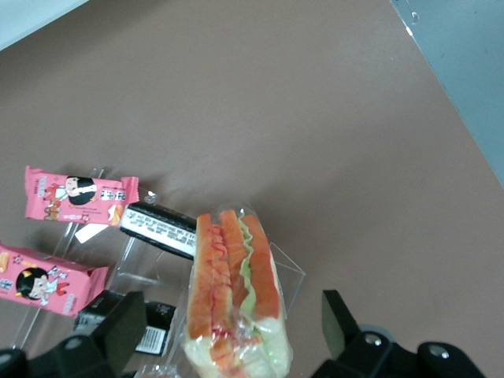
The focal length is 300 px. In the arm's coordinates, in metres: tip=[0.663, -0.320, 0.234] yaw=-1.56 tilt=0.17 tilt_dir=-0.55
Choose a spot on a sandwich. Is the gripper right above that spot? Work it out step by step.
Sandwich: at (233, 295)
Where the gripper would land: (236, 289)
Error right in the image ≈ -0.001 m
Error up in the image ≈ -0.003 m
Image right, in the arm's axes = (cos(yaw), sin(yaw)) = (cos(-1.56), sin(-1.56)) = (0.011, -1.000)
Image up, in the arm's axes = (-sin(yaw), cos(yaw)) = (1.000, 0.011)
Move = error right × image right + error up × image up = -0.001 × (0.011, -1.000) + (-0.003) × (1.000, 0.011) = (-0.003, 0.001) m
Target = tip + move = (0.663, -0.320) + (-0.003, 0.001) = (0.660, -0.319) m
Distance to move = √((-0.003)² + 0.001²) = 0.003 m
Lined up (within 0.02 m)? 0.003 < 0.02, so yes
